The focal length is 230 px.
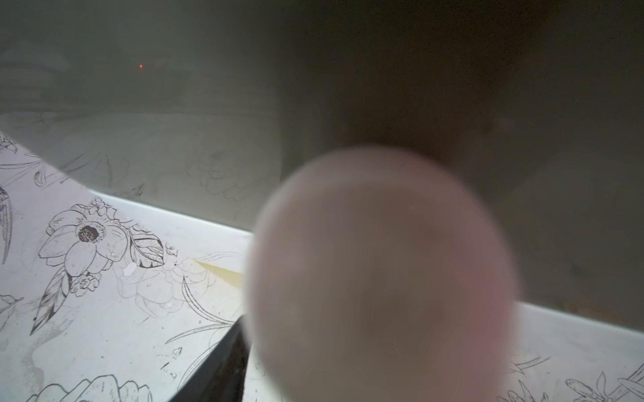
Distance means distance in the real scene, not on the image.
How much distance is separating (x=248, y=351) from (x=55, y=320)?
0.226 meters

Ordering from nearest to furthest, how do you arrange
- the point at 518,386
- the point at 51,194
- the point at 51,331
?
1. the point at 518,386
2. the point at 51,331
3. the point at 51,194

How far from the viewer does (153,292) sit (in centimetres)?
19.9

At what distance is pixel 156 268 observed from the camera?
209mm

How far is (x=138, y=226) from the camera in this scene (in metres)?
0.230

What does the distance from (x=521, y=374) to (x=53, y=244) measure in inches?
16.57

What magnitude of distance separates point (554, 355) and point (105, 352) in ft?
1.132

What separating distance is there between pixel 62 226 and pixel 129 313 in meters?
0.129

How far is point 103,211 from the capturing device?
0.240 meters

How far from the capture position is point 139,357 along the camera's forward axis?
176mm

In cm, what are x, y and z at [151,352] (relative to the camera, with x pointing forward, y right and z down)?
(17.7, -13.0, 11.3)

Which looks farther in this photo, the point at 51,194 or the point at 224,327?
the point at 51,194

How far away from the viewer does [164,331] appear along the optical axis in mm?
184

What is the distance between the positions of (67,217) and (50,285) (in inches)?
2.66

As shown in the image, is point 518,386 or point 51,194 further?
point 51,194

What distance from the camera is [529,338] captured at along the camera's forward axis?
0.573ft

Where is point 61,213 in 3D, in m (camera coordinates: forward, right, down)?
(0.240, -0.272, 0.015)

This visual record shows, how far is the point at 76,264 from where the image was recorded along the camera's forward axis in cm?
21.3

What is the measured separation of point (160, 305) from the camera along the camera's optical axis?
7.63 inches

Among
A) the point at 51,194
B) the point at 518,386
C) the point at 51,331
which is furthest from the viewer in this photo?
the point at 51,194

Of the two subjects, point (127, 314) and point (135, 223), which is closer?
point (127, 314)

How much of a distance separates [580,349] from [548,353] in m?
0.025

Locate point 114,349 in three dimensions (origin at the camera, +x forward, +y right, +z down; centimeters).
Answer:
(17.9, -16.0, 11.2)
